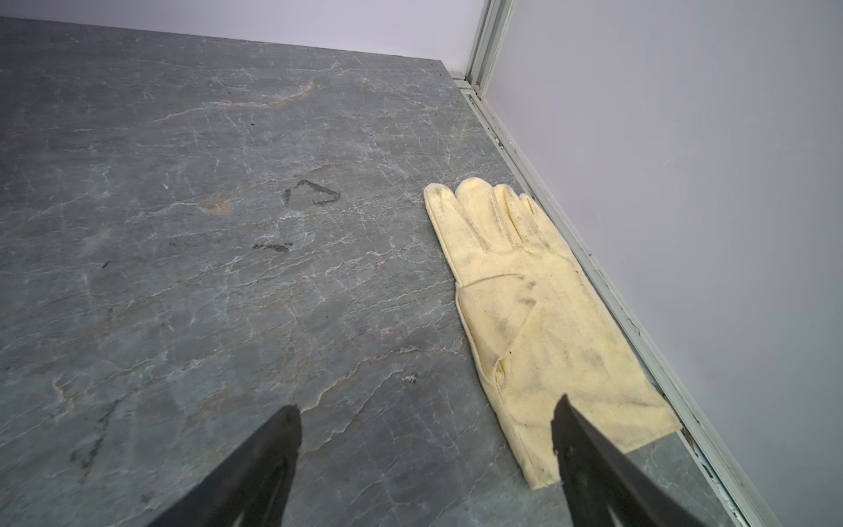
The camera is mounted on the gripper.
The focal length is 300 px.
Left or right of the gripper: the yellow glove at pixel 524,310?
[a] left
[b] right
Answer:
b
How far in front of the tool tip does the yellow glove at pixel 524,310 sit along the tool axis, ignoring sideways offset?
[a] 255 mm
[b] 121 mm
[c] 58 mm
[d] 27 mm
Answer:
b
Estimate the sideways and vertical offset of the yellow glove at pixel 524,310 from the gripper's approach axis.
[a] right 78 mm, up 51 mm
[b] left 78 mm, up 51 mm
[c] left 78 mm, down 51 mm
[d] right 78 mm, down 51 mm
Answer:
d
